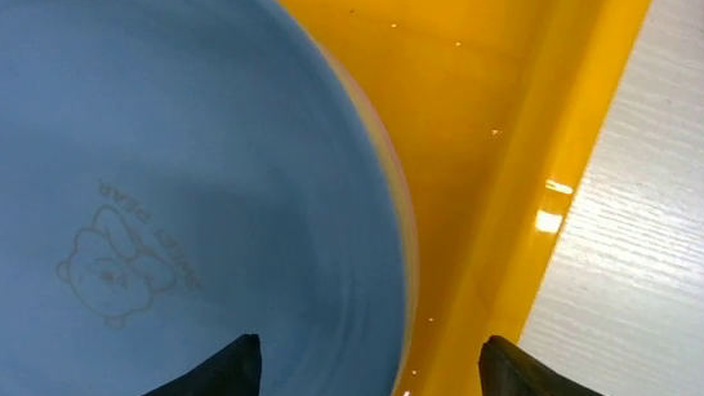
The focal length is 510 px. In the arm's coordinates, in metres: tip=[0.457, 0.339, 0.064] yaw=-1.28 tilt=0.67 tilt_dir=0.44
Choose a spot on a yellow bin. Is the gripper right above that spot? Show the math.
Yellow bin: pixel (486, 59)
Spot straight below the gripper: (369, 345)
Gap right in the picture ≈ 0.037 m
Gap up in the picture ≈ 0.092 m
Picture right, in the arm's axes = (cos(yaw), sin(yaw)) = (cos(-1.28), sin(-1.28)) = (0.287, -0.958)
Picture up, in the arm's axes = (-sin(yaw), cos(yaw)) = (0.958, 0.287)
Move = gap right × picture right + gap up × picture up = 0.037 × (0.287, -0.958) + 0.092 × (0.958, 0.287) = (0.099, -0.009) m
Goal = tip + move = (0.457, 0.339) + (0.099, -0.009) = (0.556, 0.330) m
Distance to move = √(0.099² + (-0.009)²) = 0.099 m
Lined up (within 0.02 m)? 0.099 ≥ 0.02, so no
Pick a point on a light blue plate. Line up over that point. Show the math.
Light blue plate: pixel (173, 191)
Spot straight below the gripper: (369, 345)
Gap right in the picture ≈ -0.063 m
Gap up in the picture ≈ 0.044 m
Picture right, in the arm's axes = (cos(yaw), sin(yaw)) = (cos(-1.28), sin(-1.28)) = (0.287, -0.958)
Picture up, in the arm's axes = (-sin(yaw), cos(yaw)) = (0.958, 0.287)
Move = gap right × picture right + gap up × picture up = -0.063 × (0.287, -0.958) + 0.044 × (0.958, 0.287) = (0.024, 0.073) m
Goal = tip + move = (0.457, 0.339) + (0.024, 0.073) = (0.481, 0.412) m
Distance to move = √(0.024² + 0.073²) = 0.077 m
Lined up already (within 0.02 m)? 0.077 ≥ 0.02, so no
